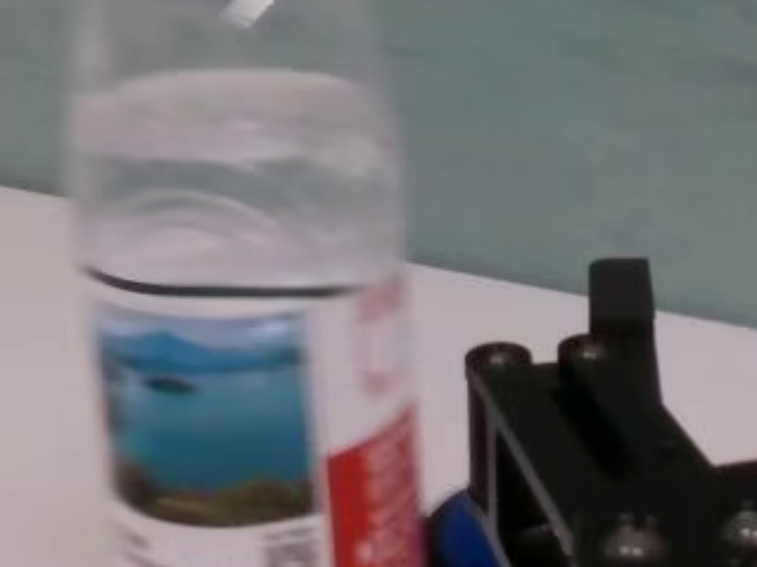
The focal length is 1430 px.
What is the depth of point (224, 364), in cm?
26.1
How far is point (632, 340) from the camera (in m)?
0.155
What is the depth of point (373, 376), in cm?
27.8
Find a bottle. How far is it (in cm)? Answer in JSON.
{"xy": [233, 143], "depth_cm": 25.7}
